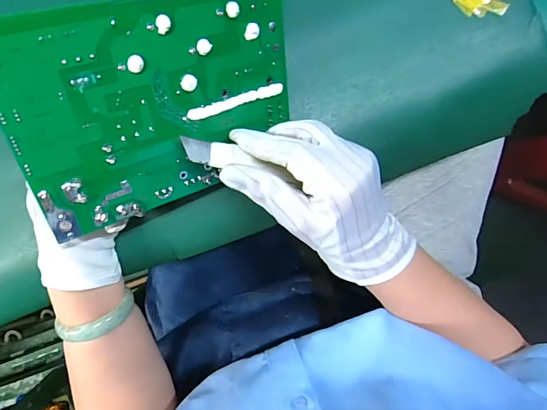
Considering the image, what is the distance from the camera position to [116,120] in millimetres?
230

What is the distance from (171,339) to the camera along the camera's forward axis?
44.3 cm

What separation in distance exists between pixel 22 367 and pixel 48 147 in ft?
1.83

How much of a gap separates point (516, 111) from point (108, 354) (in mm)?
427

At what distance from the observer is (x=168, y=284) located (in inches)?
17.89

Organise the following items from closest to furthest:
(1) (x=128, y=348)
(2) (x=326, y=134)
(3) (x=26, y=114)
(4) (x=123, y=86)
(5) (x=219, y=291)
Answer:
(3) (x=26, y=114) → (4) (x=123, y=86) → (2) (x=326, y=134) → (1) (x=128, y=348) → (5) (x=219, y=291)

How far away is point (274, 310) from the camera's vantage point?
42.5cm

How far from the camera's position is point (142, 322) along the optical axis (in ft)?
1.15

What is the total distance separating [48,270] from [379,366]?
10.98 inches

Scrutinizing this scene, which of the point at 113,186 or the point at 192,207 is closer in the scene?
the point at 113,186

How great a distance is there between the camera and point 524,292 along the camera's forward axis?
3.891ft

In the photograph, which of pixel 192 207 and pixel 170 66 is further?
pixel 192 207

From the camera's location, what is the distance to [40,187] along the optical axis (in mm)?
219

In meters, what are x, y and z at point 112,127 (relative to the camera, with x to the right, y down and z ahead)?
(-0.106, -0.051, 0.231)

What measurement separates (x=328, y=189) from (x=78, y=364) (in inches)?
10.55

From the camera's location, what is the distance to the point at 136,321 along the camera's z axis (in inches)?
13.31

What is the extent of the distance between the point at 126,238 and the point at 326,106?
22.2cm

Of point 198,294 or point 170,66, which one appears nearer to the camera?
point 170,66

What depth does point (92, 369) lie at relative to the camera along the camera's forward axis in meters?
0.31

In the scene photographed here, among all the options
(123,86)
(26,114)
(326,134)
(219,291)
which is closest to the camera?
(26,114)

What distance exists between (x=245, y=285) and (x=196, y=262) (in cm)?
6.7

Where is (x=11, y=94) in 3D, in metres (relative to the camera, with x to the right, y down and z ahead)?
(-0.147, -0.062, 0.192)

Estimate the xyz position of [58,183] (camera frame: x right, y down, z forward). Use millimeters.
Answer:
(-140, -14, 225)
